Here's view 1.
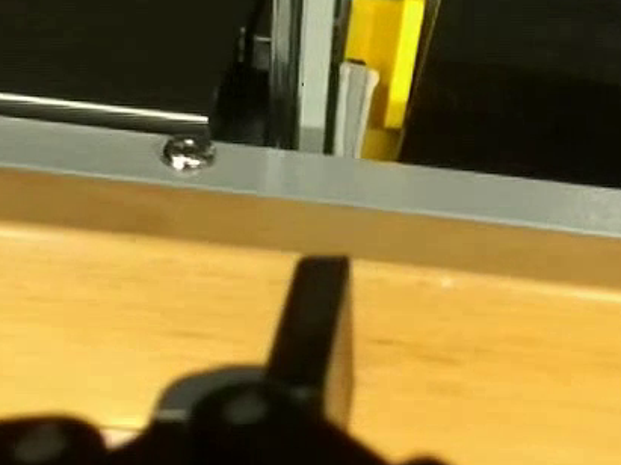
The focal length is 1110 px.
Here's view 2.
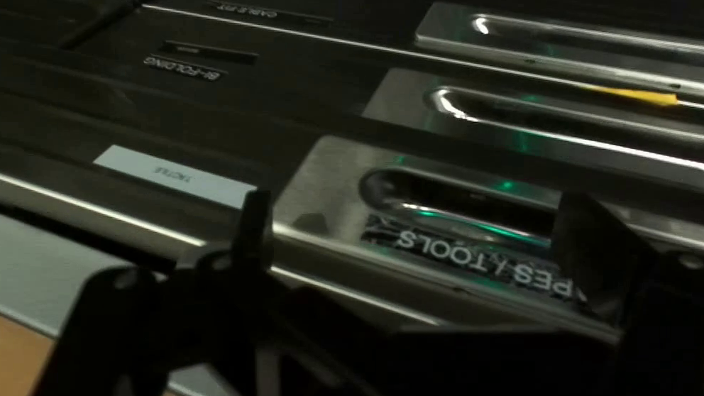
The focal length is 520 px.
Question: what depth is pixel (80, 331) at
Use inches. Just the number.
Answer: 3.5

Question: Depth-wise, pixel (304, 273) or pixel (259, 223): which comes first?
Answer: pixel (259, 223)

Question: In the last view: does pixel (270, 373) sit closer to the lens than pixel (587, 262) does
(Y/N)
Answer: Y

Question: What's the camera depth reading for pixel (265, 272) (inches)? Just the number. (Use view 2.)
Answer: 4.3

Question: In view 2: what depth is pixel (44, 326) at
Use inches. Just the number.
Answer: 6.6

